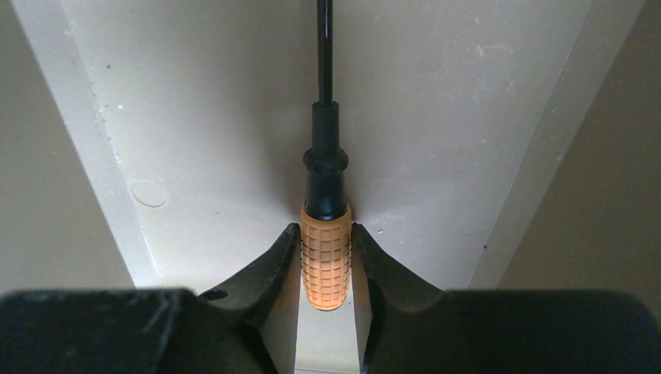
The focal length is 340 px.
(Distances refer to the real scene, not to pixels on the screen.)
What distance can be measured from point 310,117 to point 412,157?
0.143 feet

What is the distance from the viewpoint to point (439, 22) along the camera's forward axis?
10.6 centimetres

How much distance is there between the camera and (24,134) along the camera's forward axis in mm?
111

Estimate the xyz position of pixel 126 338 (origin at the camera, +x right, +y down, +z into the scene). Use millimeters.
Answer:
(-18, 14, 30)

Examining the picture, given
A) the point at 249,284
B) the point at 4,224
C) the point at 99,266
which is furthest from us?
the point at 99,266

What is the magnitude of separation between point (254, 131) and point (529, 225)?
12.2 cm

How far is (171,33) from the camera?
112 millimetres

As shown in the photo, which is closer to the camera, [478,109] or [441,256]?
[478,109]

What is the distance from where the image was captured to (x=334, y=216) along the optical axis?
0.415 ft

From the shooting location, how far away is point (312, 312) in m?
0.20

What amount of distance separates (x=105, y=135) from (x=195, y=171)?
0.04 m

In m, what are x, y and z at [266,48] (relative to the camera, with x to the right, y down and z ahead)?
(-0.022, -0.048, 0.113)

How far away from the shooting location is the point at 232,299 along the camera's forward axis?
0.228 ft

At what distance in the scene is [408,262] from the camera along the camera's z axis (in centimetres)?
16.8

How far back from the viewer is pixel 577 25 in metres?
0.10

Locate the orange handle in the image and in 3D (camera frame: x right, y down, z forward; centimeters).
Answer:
(326, 267), at (-0.2, 3.2, 13.6)

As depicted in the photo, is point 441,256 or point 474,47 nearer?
point 474,47

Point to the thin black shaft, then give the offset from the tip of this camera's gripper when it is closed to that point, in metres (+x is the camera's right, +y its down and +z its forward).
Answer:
(325,54), offset (0.000, -0.059, -0.047)

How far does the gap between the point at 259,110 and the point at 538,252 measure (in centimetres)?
12.6
